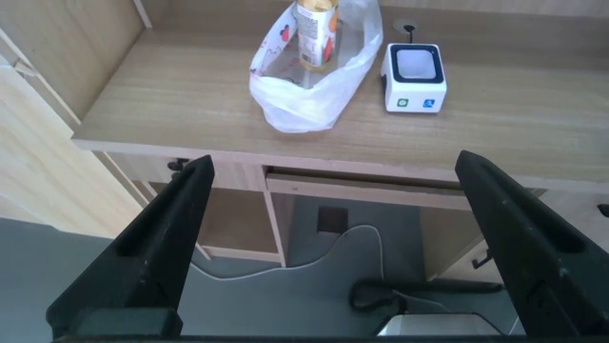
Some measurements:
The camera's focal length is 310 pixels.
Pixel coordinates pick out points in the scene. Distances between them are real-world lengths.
Prompt: Measure how far the spot at x=75, y=224 and the spot at x=502, y=124 are from each other.
Response: approximately 124.8 centimetres

Prompt: Is the separation between the spot at x=75, y=224 and the camera under 40 centimetres? True or false?
Response: false

Prompt: From where this photo was taken, how far away is the spot at x=403, y=134?
Response: approximately 54.1 centimetres

Prompt: How far into the scene is the spot at x=293, y=244, counting from the camera?
Response: approximately 118.7 centimetres

